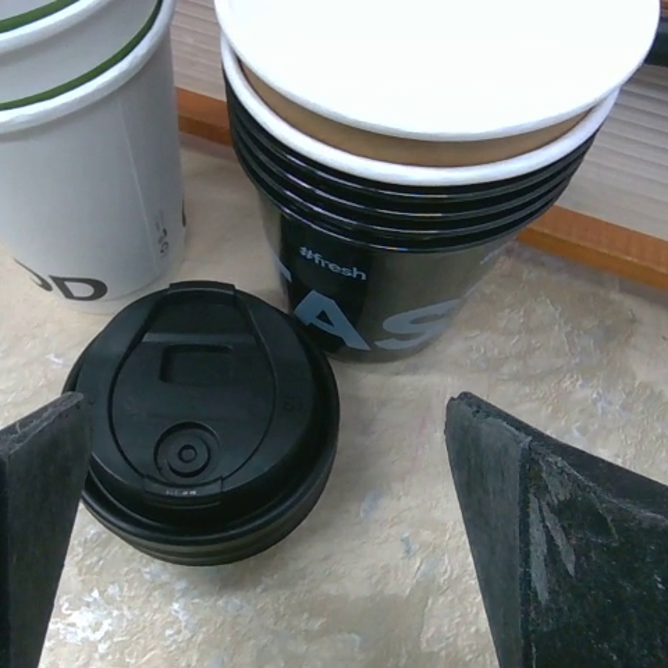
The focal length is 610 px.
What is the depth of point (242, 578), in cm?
19.0
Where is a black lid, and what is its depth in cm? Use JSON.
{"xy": [199, 375], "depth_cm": 18.3}
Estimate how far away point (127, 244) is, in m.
0.198
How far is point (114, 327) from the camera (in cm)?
18.9
